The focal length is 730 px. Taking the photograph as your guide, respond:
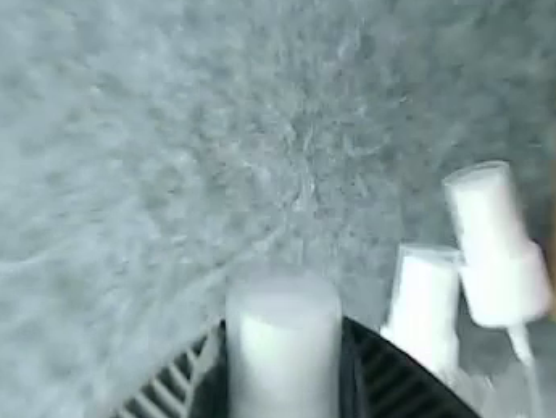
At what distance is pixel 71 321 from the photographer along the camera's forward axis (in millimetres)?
212

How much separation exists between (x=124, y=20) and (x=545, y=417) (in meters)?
0.163

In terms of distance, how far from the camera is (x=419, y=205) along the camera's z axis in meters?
0.202

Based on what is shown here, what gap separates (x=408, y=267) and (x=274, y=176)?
0.149ft

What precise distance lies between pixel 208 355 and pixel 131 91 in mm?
106

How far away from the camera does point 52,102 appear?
0.686ft

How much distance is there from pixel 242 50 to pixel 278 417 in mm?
113

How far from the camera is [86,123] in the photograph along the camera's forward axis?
0.209m

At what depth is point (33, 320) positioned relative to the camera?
21.3cm

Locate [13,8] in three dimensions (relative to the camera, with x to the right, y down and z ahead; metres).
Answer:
(-0.071, -0.054, 0.208)

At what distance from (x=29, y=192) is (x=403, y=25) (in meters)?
0.114

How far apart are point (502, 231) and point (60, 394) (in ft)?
0.444

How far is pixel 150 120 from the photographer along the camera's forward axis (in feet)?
0.680

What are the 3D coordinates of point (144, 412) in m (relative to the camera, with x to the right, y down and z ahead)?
(-0.020, 0.030, 0.107)

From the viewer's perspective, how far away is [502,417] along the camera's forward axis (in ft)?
0.670

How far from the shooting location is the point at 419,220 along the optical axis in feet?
0.665

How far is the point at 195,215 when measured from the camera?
8.18 inches

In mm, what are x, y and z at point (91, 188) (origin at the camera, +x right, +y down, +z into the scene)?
(-52, -6, 210)
